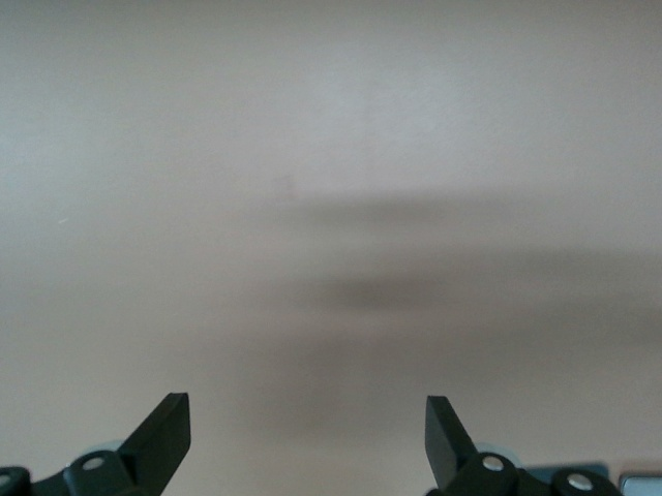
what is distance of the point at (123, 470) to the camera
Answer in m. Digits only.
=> 0.103
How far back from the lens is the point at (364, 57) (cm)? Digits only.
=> 39.8
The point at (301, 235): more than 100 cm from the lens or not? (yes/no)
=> No
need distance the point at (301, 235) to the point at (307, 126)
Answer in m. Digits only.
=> 0.117
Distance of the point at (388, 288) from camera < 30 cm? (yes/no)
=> No
